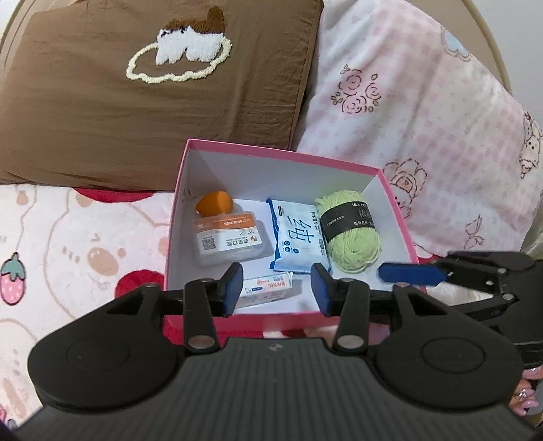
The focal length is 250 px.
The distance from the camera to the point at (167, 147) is 31.4 centimetres.
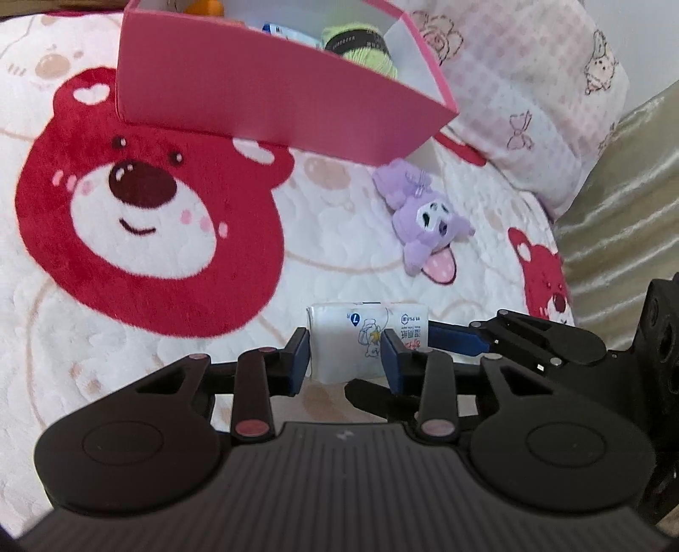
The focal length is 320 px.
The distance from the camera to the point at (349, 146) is 28.9 centimetres.
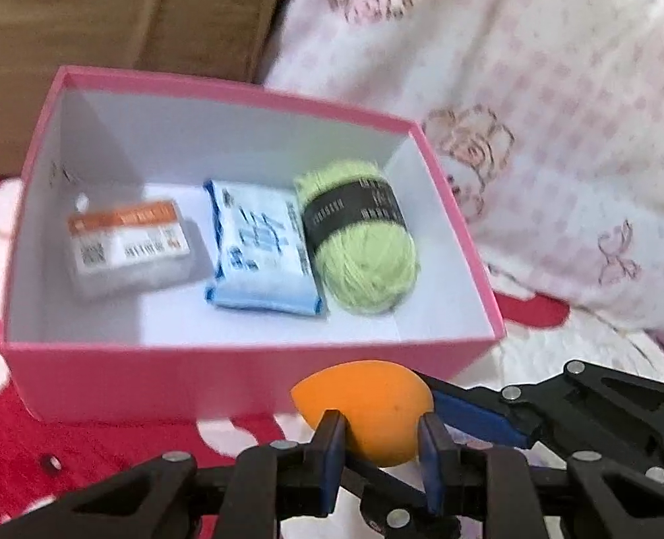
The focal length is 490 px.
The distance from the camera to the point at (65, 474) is 23.8 centimetres.
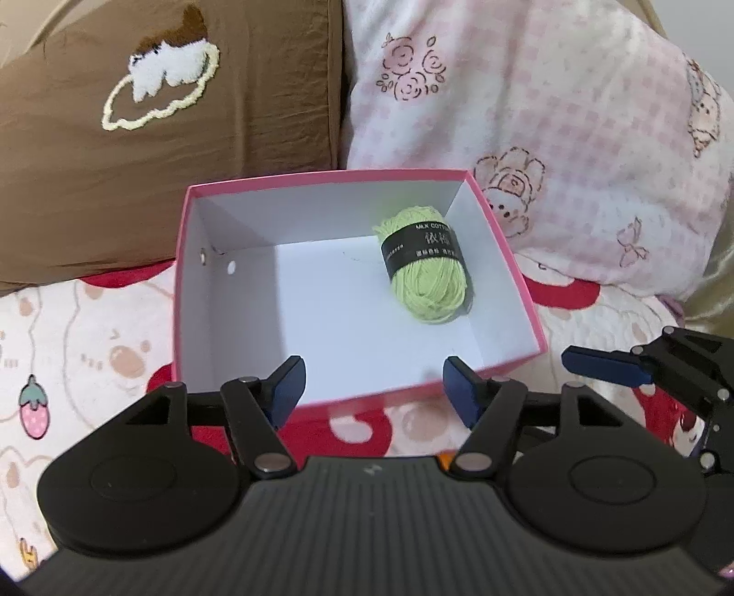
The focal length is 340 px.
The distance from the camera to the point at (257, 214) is 32.9 centimetres.
